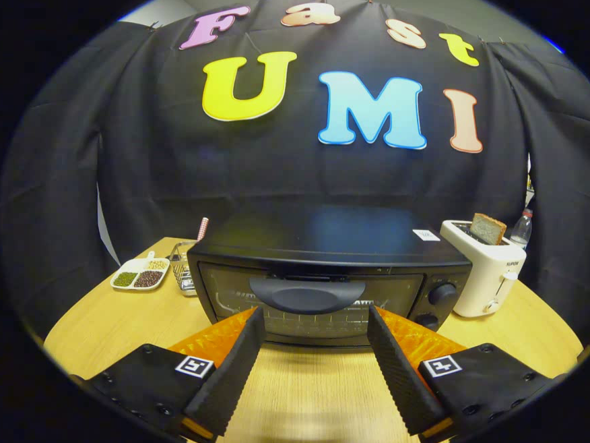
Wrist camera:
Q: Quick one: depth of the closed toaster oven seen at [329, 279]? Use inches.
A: 7.5 inches
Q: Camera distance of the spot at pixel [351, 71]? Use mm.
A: 582 millimetres
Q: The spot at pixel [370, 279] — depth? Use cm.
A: 18.8 centimetres
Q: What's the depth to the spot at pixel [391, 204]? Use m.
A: 0.713 metres
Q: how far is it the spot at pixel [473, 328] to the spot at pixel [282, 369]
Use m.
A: 0.324 metres
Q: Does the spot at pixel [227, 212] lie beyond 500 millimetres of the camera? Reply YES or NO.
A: YES
